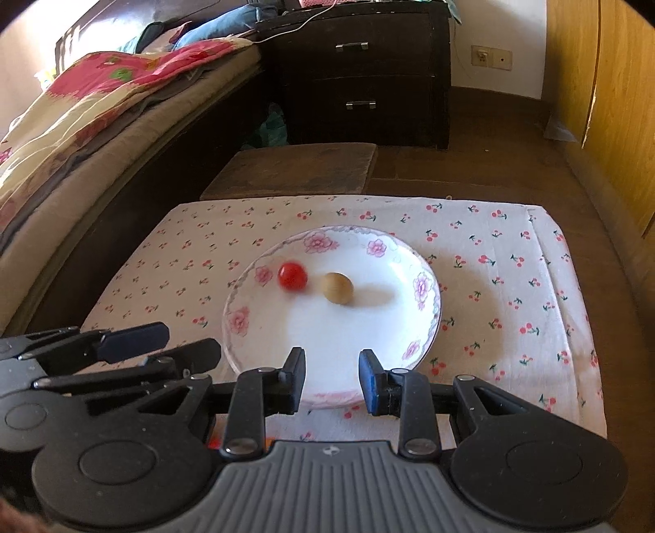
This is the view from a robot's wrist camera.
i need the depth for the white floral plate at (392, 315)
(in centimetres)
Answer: About 26.1cm
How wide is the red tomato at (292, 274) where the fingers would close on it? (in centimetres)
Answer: About 2.8cm
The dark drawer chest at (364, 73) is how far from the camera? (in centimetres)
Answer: About 73.9cm
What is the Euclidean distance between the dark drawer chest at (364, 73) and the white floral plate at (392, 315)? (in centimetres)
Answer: About 80.8cm
